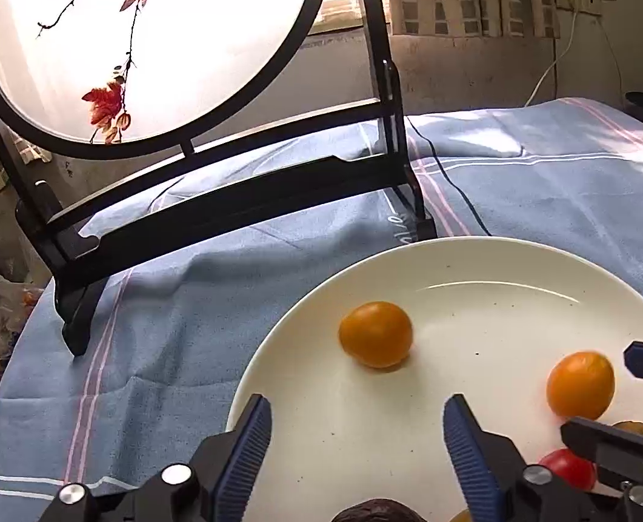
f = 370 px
Range to pixel (119, 506)?
[1] 2.6 inches
[2] 4.3 inches
[3] 7.2 inches
[4] 11.9 inches
1
The white plate at (483, 288) is how far from the camera?
[1] 8.8 inches
[2] 13.4 inches
1
How far away from the viewer does the black-framed round painted screen at (150, 28) sit?
[1] 38.7 inches
[2] 8.8 inches
[3] 14.4 inches
[4] 23.6 inches
2
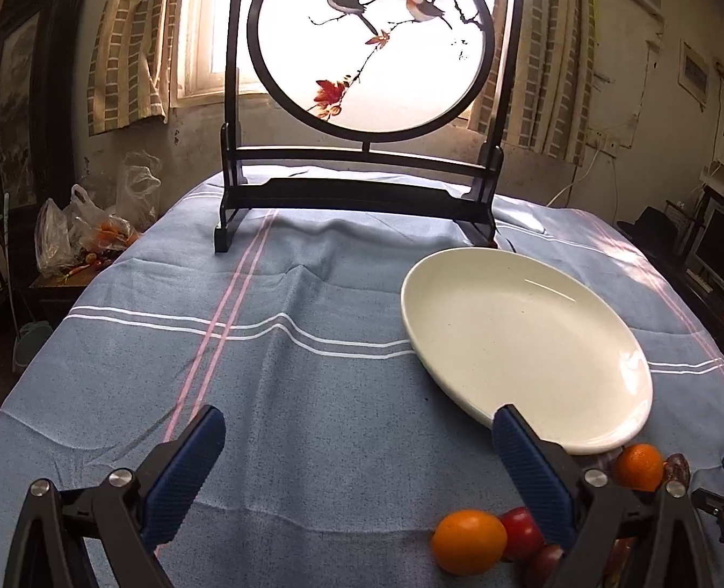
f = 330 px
Range to the white oval plate at (524, 340)?
[1] 10.9 inches
[2] 5.5 inches
1
Pixel (419, 315) is how far from the camera?
[1] 98.5 inches
[2] 46.8 inches
[3] 10.5 inches
[4] 22.2 inches
3
How far away from the viewer does pixel (595, 477) sit?
[1] 4.0 inches
[2] 2.3 inches
2
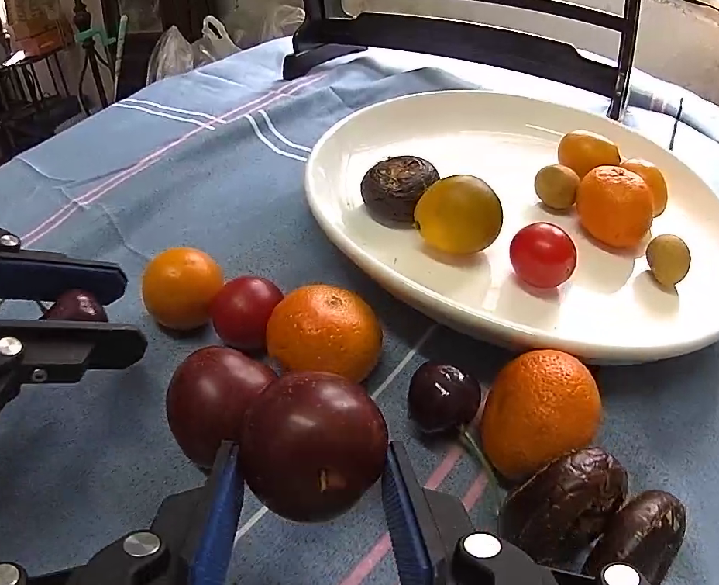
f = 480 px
Range to pixel (173, 132)?
[1] 24.5 inches
[2] 14.9 inches
2
The dark red plum at (313, 444) is how far from the camera?
[1] 4.1 inches
[2] 2.6 inches
1
How far away from the viewer does pixel (84, 58) sit?
[1] 73.8 inches
[2] 161.8 inches
1
